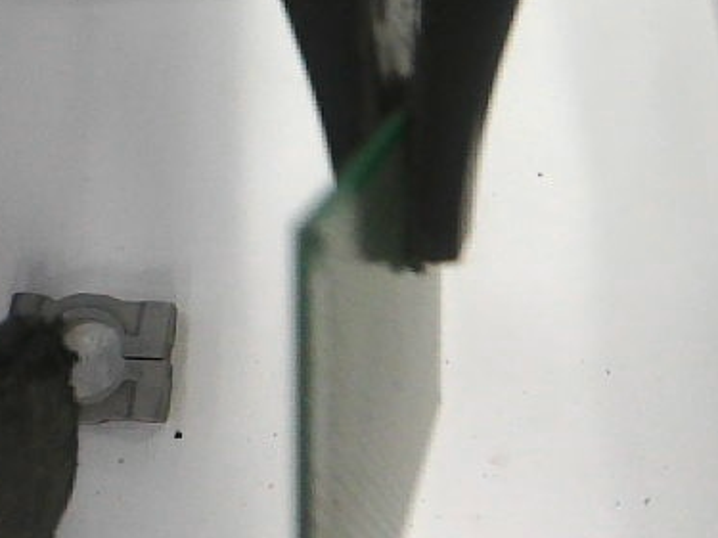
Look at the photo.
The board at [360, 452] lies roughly 0.5 inches from the fingertips.
